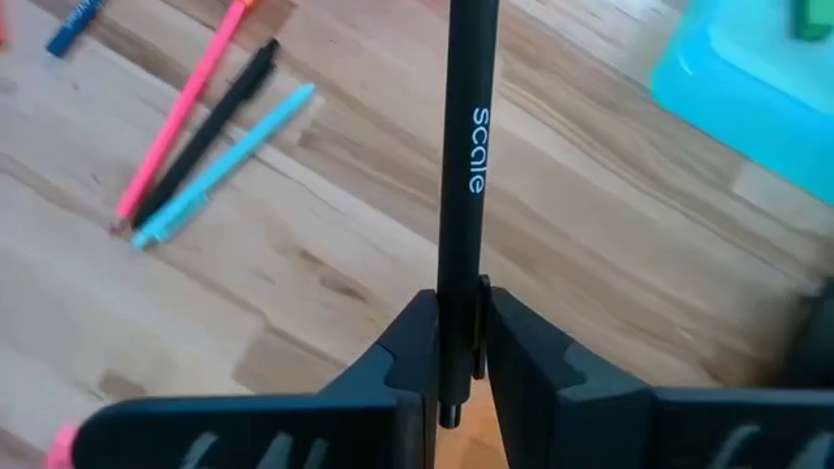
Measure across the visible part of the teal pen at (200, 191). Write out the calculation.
Physical size ~ 14.5 cm
Opposite edges: (136, 249), (313, 93)
Size in pixels = sqrt((313 - 136)**2 + (249 - 93)**2) = 236 px
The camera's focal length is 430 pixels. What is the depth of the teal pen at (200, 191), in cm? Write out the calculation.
Depth = focal length * physical size / size in pixels = 430 * 14.5 / 236 = 26.4 cm
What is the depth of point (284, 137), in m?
0.27
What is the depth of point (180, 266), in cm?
25.7
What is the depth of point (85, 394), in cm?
24.7
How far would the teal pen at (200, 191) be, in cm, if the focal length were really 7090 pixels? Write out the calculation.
Depth = focal length * physical size / size in pixels = 7090 * 14.5 / 236 = 435.6 cm
